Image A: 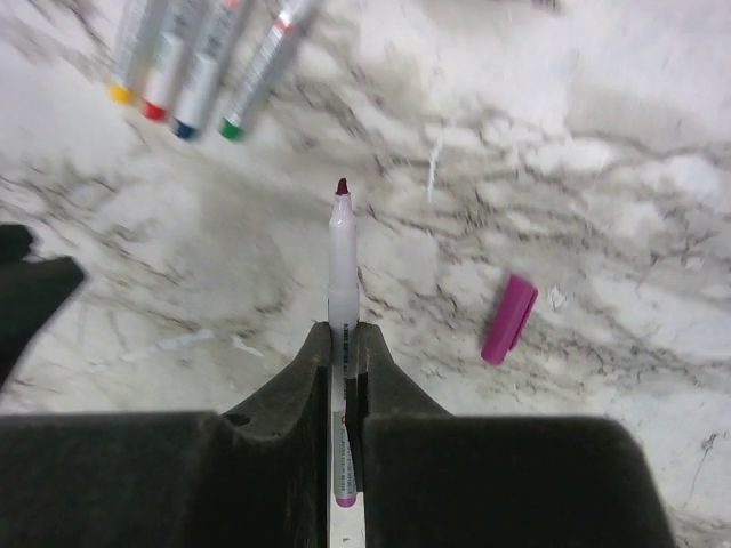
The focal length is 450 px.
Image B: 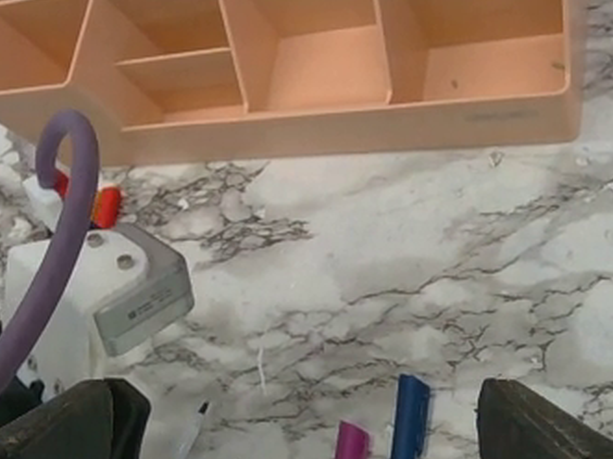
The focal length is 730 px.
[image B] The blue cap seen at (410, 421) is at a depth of 12.6 in.
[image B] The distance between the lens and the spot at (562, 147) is 13.8 in.
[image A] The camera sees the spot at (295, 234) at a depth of 8.5 in.
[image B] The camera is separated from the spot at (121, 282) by 10.1 in.
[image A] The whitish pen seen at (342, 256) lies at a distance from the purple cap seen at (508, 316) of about 3.9 in.
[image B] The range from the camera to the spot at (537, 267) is 13.1 in.
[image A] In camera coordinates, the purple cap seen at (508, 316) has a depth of 7.8 in.
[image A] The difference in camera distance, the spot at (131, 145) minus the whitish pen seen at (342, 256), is 3.5 in.
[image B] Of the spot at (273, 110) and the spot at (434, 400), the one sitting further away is the spot at (273, 110).
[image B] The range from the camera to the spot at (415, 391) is 12.8 in.
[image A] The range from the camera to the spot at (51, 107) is 8.7 in.
